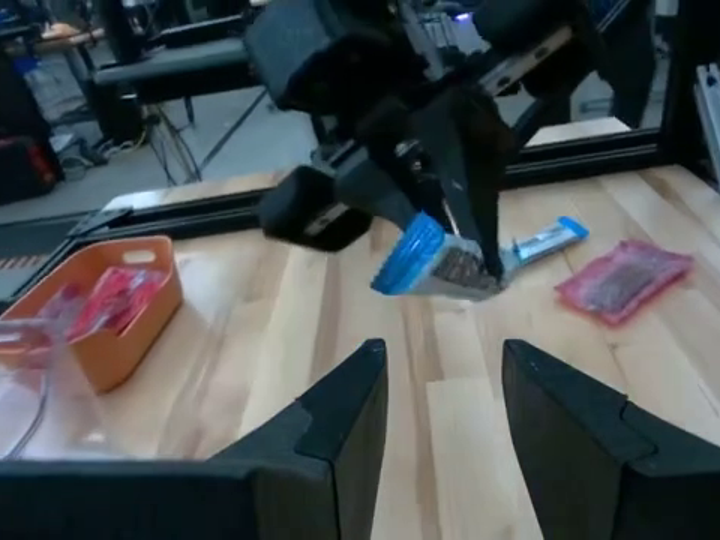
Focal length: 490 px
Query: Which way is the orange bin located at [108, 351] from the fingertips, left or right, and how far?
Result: Left: 23.6 cm.
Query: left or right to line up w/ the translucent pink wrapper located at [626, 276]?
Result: Right.
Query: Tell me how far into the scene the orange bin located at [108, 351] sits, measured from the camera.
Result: Roughly 37.1 cm.
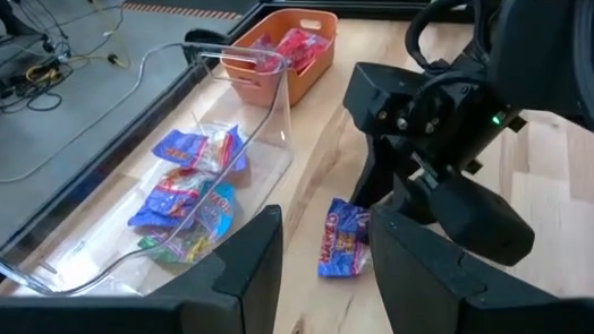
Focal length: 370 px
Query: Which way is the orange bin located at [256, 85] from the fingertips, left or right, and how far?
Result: Left: 5.5 cm.
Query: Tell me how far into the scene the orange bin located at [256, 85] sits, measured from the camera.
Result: Roughly 43.2 cm.
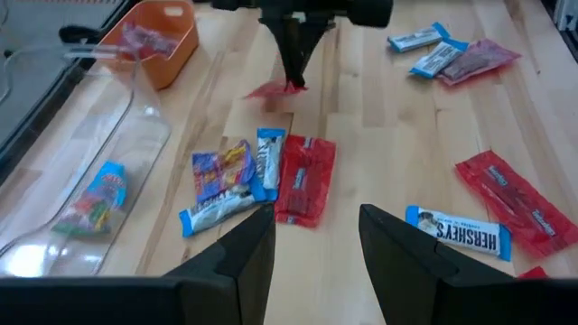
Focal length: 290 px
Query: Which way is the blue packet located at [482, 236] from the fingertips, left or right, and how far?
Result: Right: 16.4 cm.
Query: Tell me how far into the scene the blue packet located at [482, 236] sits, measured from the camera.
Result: Roughly 26.5 cm.
